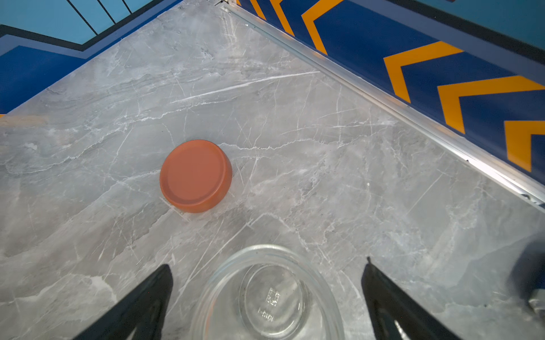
What distance is the reddish-brown lid from the robot's fingertips? Tell me briefly.
Answer:
Distance from the fingertips to the reddish-brown lid: 15.9 cm.
